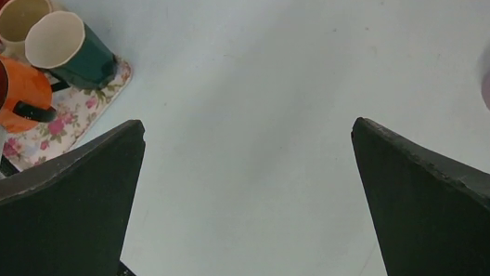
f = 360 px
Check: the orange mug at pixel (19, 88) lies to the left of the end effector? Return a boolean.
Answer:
True
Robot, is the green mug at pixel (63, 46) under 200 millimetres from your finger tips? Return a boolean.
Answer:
False
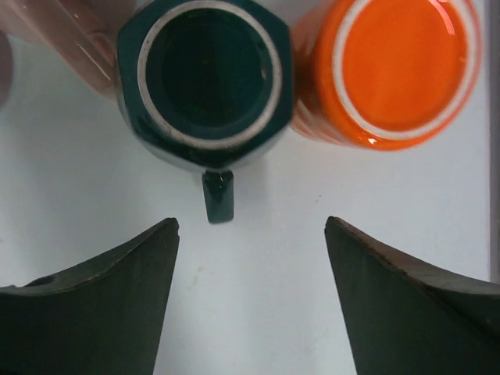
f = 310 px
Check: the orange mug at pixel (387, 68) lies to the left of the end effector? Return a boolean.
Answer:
False
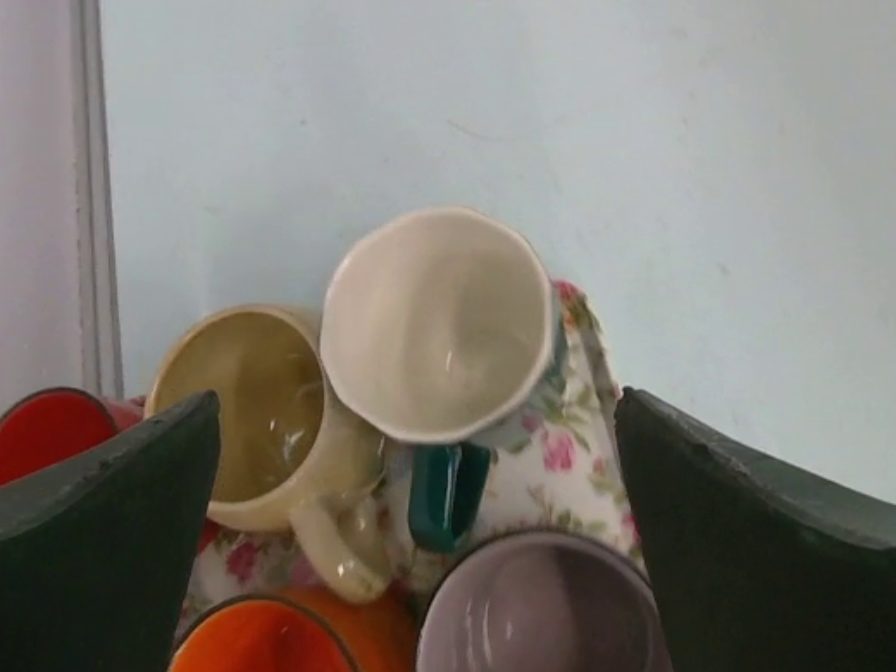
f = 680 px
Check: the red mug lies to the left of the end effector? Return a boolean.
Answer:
True
